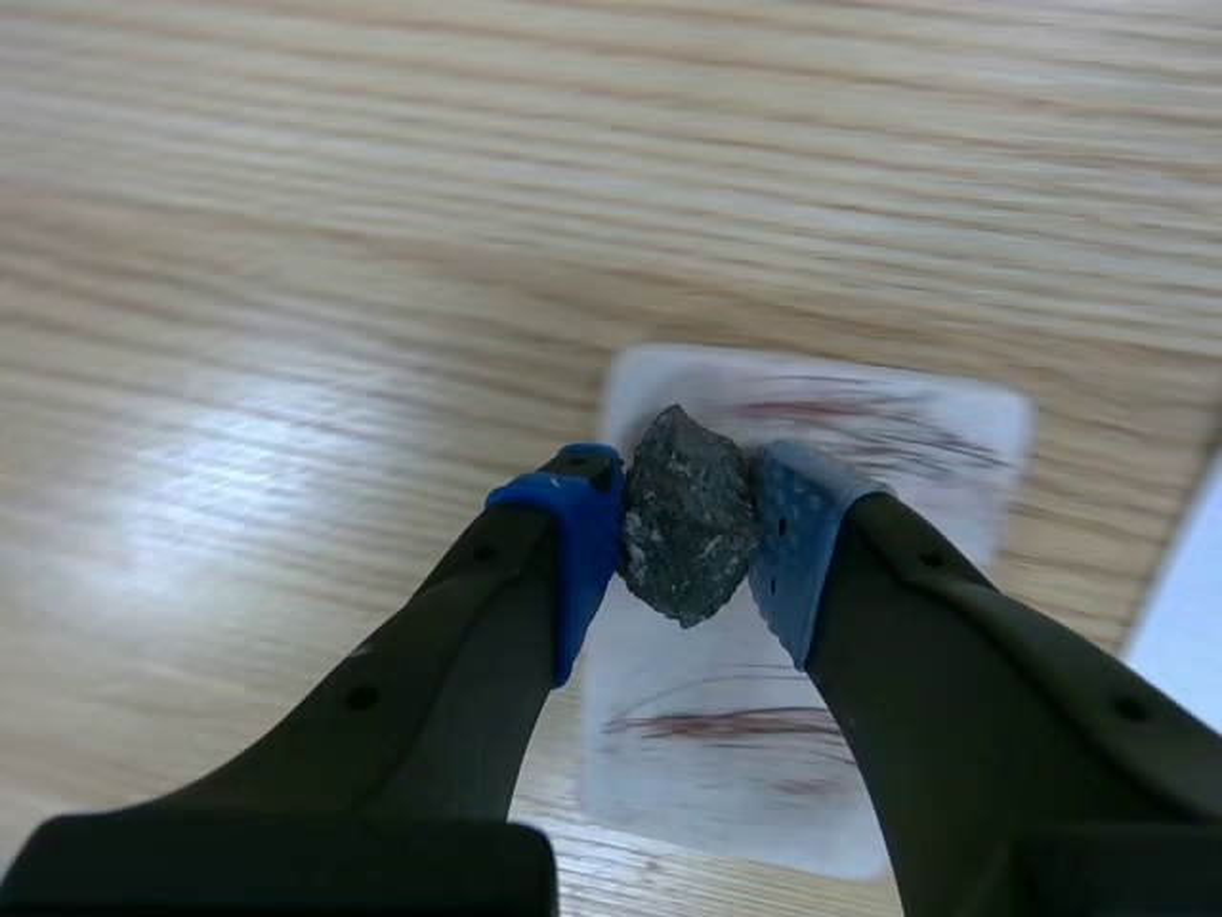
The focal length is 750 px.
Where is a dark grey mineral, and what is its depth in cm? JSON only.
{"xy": [690, 514], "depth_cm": 12.8}
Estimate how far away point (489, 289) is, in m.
0.132
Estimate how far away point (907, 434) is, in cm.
11.4
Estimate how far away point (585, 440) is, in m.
0.139
